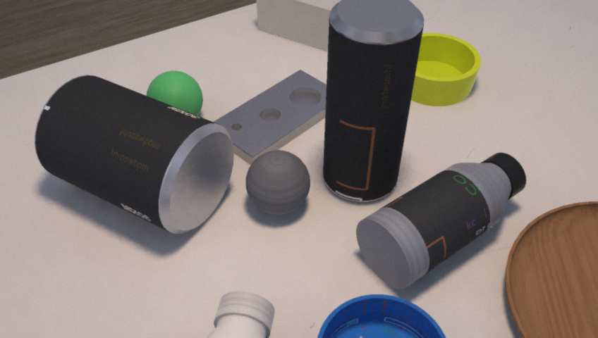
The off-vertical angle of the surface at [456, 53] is 5 deg.
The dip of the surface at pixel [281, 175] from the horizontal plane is 34 deg.
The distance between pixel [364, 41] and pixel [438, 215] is 11 cm.
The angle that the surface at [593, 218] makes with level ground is 28 deg.
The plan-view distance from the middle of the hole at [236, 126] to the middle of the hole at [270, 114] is 3 cm.
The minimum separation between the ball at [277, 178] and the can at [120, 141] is 1 cm.
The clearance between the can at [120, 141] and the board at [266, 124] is 3 cm.
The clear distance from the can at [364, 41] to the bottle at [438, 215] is 2 cm.
